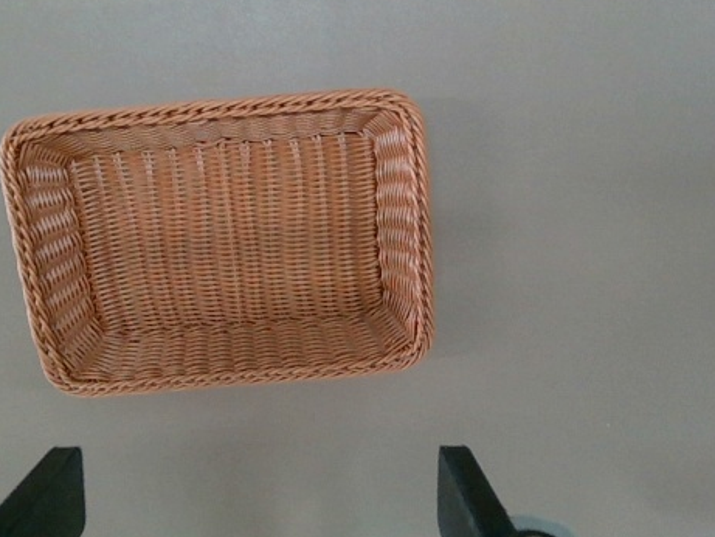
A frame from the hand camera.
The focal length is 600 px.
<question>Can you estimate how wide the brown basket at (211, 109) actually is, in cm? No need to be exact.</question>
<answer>24 centimeters.</answer>
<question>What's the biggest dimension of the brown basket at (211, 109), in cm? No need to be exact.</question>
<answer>34 centimeters.</answer>
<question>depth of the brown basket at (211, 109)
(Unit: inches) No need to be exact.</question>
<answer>19 inches.</answer>
